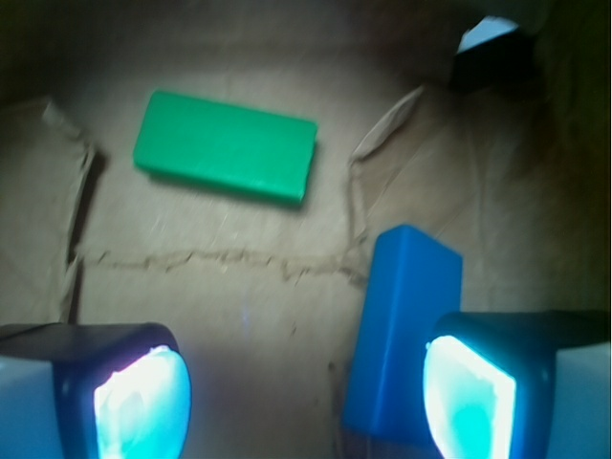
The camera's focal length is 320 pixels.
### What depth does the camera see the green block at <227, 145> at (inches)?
It's 4.4 inches away.

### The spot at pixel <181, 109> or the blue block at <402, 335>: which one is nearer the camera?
Going with the blue block at <402, 335>.

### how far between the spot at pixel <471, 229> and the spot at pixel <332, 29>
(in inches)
Estimated: 3.9 inches.

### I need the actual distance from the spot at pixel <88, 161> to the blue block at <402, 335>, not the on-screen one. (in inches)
Looks like 5.0 inches.

